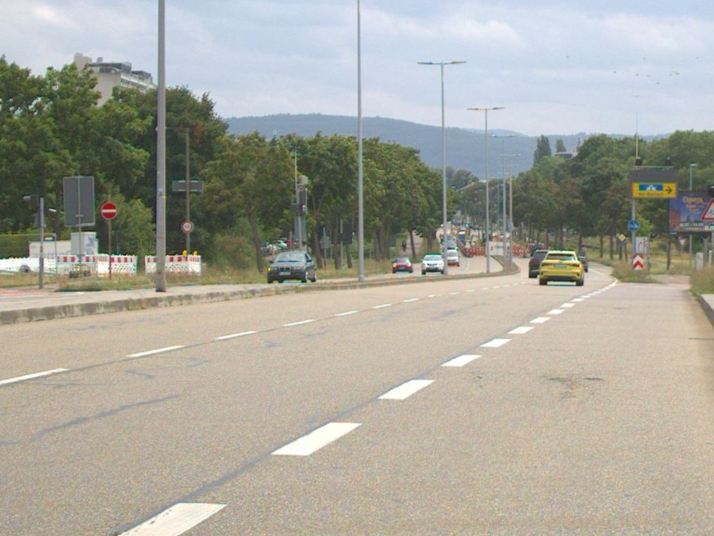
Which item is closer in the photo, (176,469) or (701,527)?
(701,527)

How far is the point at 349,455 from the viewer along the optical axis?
16.3 metres

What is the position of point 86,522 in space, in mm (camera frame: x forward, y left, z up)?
(12215, 1361, -1268)

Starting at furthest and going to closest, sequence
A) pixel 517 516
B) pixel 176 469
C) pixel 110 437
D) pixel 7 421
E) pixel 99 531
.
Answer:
pixel 7 421 > pixel 110 437 > pixel 176 469 > pixel 517 516 > pixel 99 531

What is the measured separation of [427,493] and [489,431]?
4737 millimetres

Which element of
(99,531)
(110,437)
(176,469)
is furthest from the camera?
(110,437)

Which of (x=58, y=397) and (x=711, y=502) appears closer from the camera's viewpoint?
(x=711, y=502)

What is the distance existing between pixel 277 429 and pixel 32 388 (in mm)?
4668

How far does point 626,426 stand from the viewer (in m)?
19.3

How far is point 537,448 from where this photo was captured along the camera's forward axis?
56.2ft

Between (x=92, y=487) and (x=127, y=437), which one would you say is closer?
(x=92, y=487)

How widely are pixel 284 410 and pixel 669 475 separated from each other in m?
5.41

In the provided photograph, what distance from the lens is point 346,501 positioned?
44.0ft

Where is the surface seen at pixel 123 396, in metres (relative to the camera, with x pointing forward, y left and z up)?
(21.36, 2.05, -1.12)

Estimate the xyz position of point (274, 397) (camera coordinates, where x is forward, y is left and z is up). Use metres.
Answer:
(21.64, 0.74, -1.15)

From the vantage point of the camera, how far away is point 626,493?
14.1 metres

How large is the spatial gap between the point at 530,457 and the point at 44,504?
4.63 meters

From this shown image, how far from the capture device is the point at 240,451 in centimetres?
1617

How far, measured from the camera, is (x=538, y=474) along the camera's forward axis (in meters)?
15.1

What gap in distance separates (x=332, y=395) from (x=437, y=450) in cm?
553

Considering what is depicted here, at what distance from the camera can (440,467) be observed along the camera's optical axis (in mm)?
15477

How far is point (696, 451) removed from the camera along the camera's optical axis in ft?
56.0

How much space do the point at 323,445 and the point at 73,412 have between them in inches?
130
